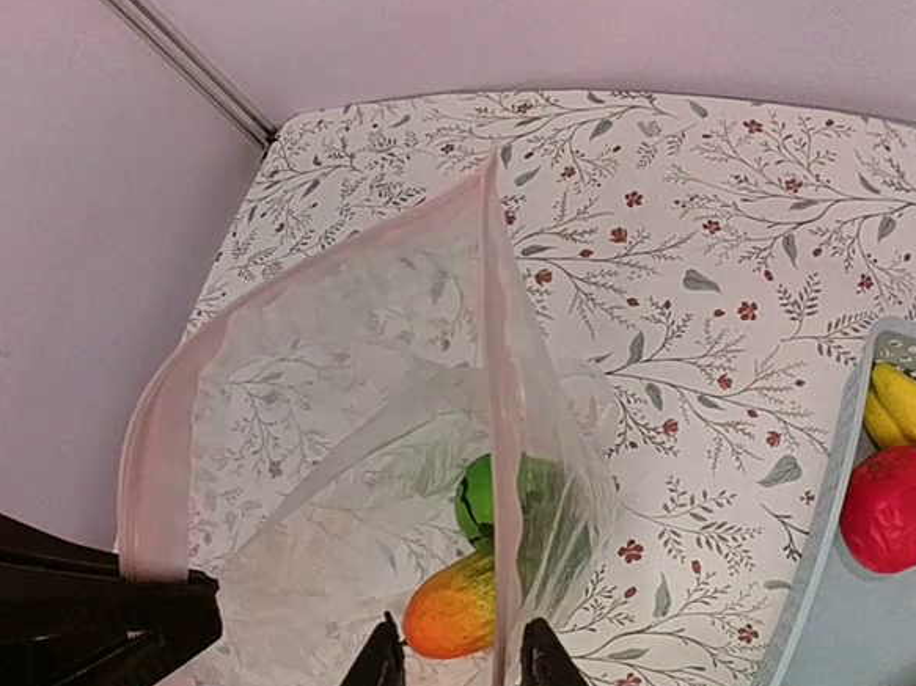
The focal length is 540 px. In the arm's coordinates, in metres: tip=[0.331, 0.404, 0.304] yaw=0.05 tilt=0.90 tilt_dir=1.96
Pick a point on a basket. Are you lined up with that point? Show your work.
Basket: at (861, 638)
Where the gripper would land if lowered vertically: (620, 586)
Gap right in the image ≈ 0.171 m
Gap up in the image ≈ -0.064 m
Image right, in the arm's axes = (cos(yaw), sin(yaw)) = (cos(0.05), sin(0.05)) = (0.999, 0.050)
Image up, in the arm's axes = (-sin(yaw), cos(yaw)) = (-0.050, 0.999)
Move = gap right × image right + gap up × image up = 0.171 × (0.999, 0.050) + (-0.064) × (-0.050, 0.999) = (0.174, -0.055) m
Target = tip + move = (0.331, 0.404) + (0.174, -0.055) = (0.505, 0.349) m
Distance to move = √(0.174² + (-0.055)²) = 0.182 m
Lined up (within 0.02 m)? 0.182 ≥ 0.02, so no
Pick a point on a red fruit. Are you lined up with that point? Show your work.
Red fruit: at (896, 510)
Where the gripper would land if lowered vertically: (620, 586)
Gap right in the image ≈ 0.177 m
Gap up in the image ≈ 0.018 m
Image right, in the arm's axes = (cos(yaw), sin(yaw)) = (cos(0.05), sin(0.05)) = (0.999, 0.050)
Image up, in the arm's axes = (-sin(yaw), cos(yaw)) = (-0.050, 0.999)
Move = gap right × image right + gap up × image up = 0.177 × (0.999, 0.050) + 0.018 × (-0.050, 0.999) = (0.176, 0.027) m
Target = tip + move = (0.331, 0.404) + (0.176, 0.027) = (0.507, 0.431) m
Distance to move = √(0.176² + 0.027²) = 0.178 m
Lined up (within 0.02 m)? 0.178 ≥ 0.02, so no
